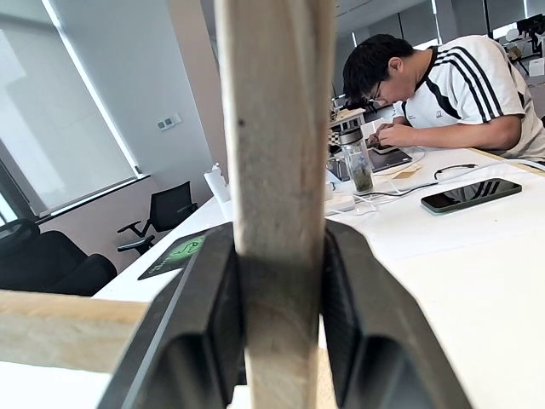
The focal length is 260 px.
Let me know the depth of the surface at (443, 94). Give it in metres. -> 0.875 m
From this vantage point, how far off is the surface at (223, 318) (metres)? -> 0.060 m
From where the camera stands, is the surface at (196, 226) or the surface at (295, 284) closer? -> the surface at (295, 284)
Which has the larger distance to the camera, the surface at (373, 187) or the surface at (461, 223)? -> the surface at (373, 187)
Distance from the surface at (461, 223) to the surface at (443, 94) (metres)? -> 0.637 m
At what distance from the camera does the surface at (298, 383) appear (metres)? -> 0.084 m
